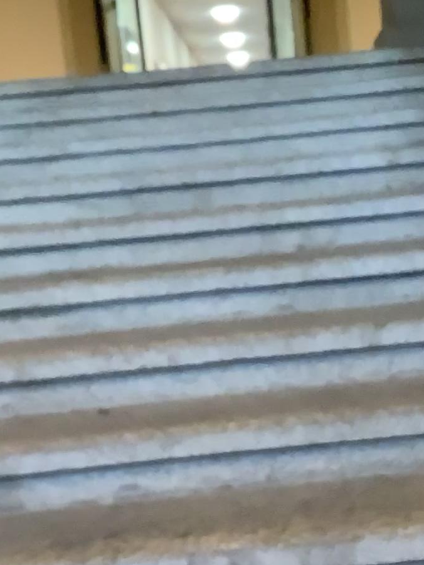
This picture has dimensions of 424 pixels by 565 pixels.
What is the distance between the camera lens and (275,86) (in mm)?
4165

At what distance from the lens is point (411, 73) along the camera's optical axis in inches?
166

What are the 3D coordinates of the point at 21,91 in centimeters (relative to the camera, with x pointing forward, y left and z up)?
(448, 83, 83)

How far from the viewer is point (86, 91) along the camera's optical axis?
4423 mm

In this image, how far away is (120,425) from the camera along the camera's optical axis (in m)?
2.42

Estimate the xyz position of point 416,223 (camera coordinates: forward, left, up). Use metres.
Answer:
(3.15, -0.64, 0.19)

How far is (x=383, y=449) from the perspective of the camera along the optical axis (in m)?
2.23

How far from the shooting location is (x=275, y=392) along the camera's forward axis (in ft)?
8.04

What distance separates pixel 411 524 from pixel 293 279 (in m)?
1.10

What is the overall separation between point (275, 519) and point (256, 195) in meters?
1.56

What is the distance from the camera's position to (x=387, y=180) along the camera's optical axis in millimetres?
3418

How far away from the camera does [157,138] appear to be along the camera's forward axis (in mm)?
3886

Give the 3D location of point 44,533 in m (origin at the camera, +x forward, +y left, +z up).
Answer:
(2.11, 0.34, -0.51)

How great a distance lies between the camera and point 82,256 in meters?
3.15
